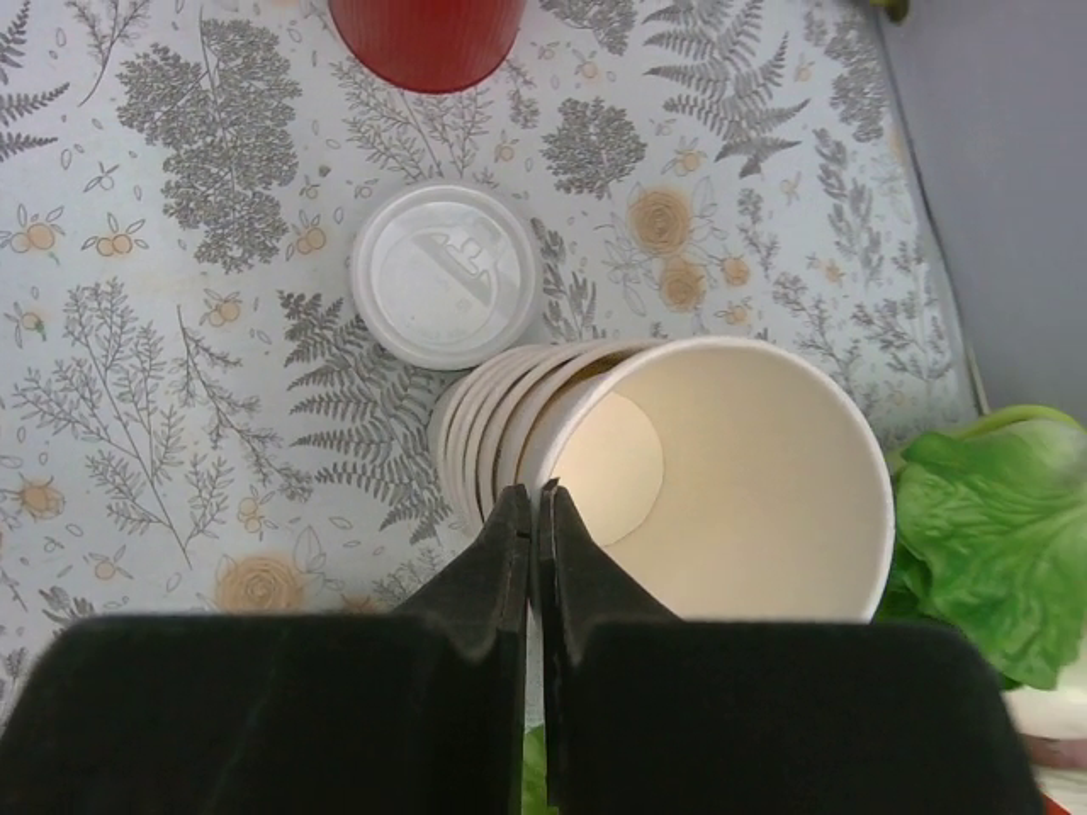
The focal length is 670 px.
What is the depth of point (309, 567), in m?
0.367
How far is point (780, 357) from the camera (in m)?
0.157
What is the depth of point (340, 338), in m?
0.367
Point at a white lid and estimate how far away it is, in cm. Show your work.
Pixel: (447, 281)
Edges: (364, 320), (527, 229)
Size in the image = sqrt((527 - 364)^2 + (320 - 229)^2) = 187 px
Real size ≈ 9.3 cm
Distance from the camera = focal length * real size / size in the image = 670 * 9.3 / 187 = 33.3 cm
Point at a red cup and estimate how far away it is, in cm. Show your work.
Pixel: (428, 46)
Edges: (349, 46), (510, 46)
Size in the image = 510 - 349 = 161 px
Real size ≈ 8.5 cm
Distance from the camera = focal length * real size / size in the image = 670 * 8.5 / 161 = 35.4 cm
